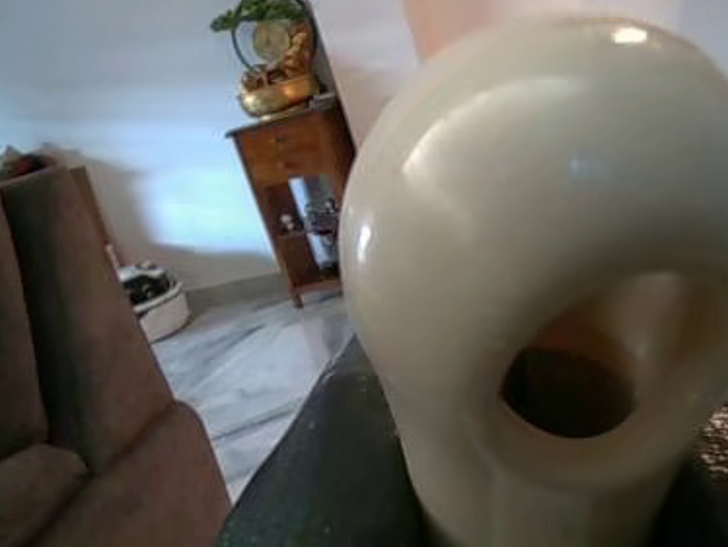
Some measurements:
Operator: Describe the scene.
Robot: A glossy, cream-colored rounded object with a hole in it fills much of the view, standing on a dark surface. Behind it is a room with a marble-look floor, pale walls, and a brown upholstered seat on the left. A small wooden stand with a decorative piece on top is against the wall.
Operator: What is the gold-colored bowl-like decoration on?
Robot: It is on top of the small wooden stand.
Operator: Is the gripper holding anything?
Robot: No gripper fingers are clearly visible, so it can't be seen holding anything.
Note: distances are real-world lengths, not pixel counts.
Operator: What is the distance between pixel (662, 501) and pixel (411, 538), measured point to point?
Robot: 2.1 centimetres
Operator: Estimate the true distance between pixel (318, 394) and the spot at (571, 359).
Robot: 2.7 centimetres
